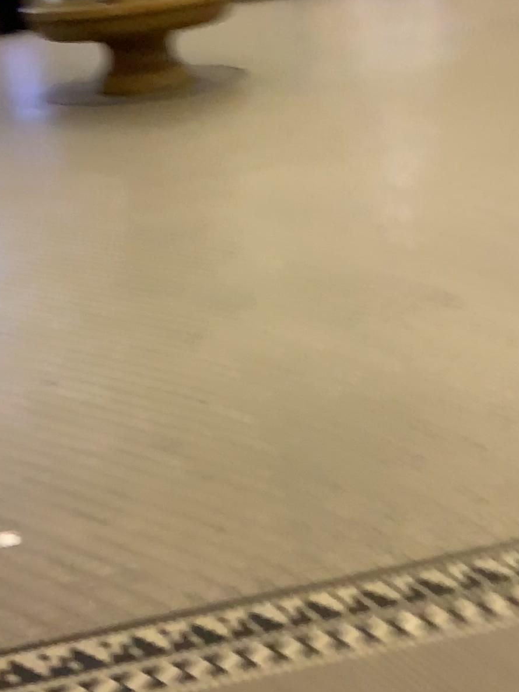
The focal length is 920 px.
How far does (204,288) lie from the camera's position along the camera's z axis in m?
3.71

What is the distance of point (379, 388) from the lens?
2799 mm

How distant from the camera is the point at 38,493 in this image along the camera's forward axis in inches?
97.2

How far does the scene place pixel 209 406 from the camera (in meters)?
2.81

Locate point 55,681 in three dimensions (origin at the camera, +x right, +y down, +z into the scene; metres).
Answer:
(-0.40, 0.66, 1.81)

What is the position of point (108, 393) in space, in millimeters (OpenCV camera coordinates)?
(-487, 152, 2959)

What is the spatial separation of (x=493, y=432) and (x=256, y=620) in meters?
0.94

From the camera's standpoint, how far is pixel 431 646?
1804 millimetres

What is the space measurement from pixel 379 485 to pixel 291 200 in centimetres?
261

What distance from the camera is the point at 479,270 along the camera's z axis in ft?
11.8

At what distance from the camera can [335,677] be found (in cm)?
177

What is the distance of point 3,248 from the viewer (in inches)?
176

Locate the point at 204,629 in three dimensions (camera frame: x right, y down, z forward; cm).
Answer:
(-11, 59, 191)

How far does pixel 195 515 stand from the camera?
2.31 metres

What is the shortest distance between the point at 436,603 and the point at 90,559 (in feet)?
2.67
